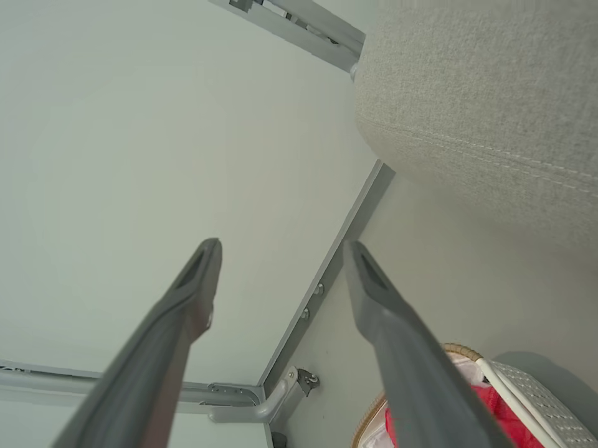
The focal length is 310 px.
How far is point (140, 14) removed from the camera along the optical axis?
544 millimetres

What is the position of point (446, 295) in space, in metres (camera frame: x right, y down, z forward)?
(0.288, 0.141, 0.607)

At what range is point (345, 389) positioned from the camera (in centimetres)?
77.8

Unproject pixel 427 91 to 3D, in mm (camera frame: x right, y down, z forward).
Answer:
(106, -110, 268)

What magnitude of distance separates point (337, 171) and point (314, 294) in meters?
0.459

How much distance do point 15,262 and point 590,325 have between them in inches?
42.55

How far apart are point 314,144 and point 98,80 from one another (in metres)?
0.460

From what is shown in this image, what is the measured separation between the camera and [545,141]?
179 millimetres

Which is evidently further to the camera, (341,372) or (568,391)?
(341,372)

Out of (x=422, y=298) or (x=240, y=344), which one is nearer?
(x=422, y=298)

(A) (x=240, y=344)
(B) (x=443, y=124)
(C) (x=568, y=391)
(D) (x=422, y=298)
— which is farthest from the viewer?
(A) (x=240, y=344)

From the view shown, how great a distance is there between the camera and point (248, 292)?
34.07 inches

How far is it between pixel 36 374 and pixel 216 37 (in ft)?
3.275

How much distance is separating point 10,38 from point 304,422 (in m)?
1.143

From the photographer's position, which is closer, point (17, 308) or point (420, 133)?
point (420, 133)

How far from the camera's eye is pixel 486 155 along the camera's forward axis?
221 millimetres

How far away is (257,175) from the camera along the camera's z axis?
72.8 cm

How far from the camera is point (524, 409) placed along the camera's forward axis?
306 mm

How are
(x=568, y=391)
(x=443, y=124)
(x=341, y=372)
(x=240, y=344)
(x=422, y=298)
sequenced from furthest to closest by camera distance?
(x=240, y=344) > (x=341, y=372) > (x=422, y=298) > (x=568, y=391) > (x=443, y=124)

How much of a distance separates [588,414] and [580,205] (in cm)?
38.3

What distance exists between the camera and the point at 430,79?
265 millimetres

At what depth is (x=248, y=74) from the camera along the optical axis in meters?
0.636

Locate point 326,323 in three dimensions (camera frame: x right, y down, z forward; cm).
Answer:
(8.7, 30.8, 93.4)
